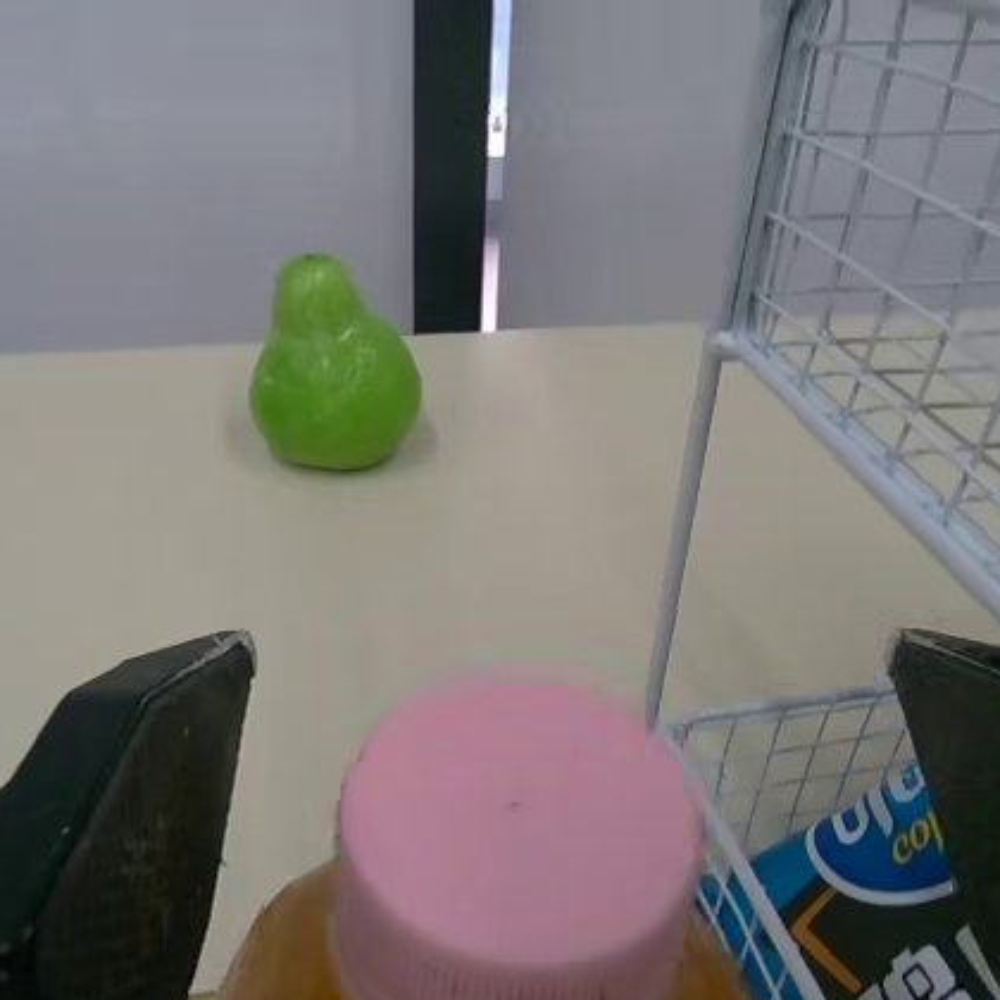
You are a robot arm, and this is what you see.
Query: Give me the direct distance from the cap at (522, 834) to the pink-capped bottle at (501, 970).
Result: around 10 mm
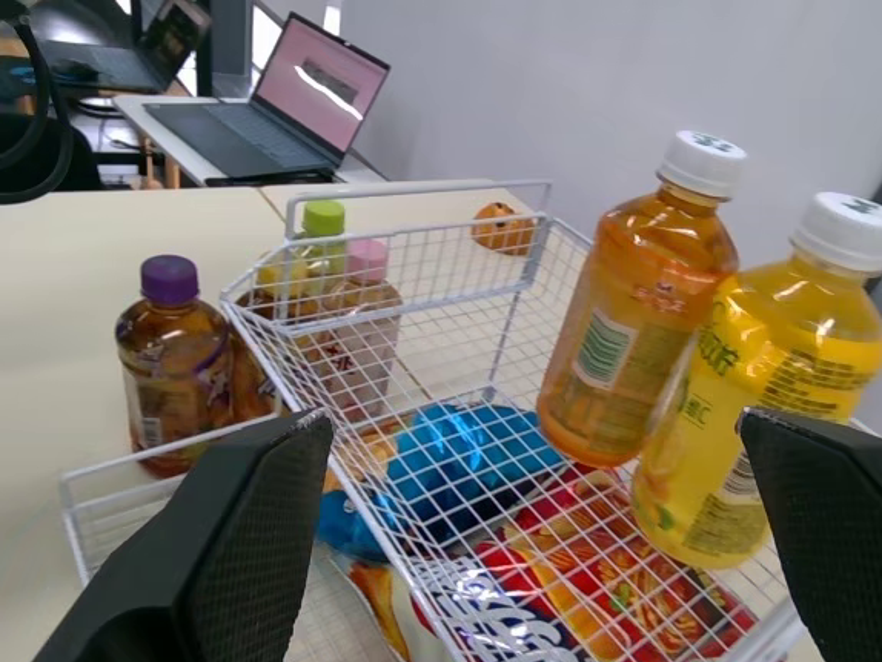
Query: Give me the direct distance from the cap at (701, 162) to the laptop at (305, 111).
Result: around 1086 mm
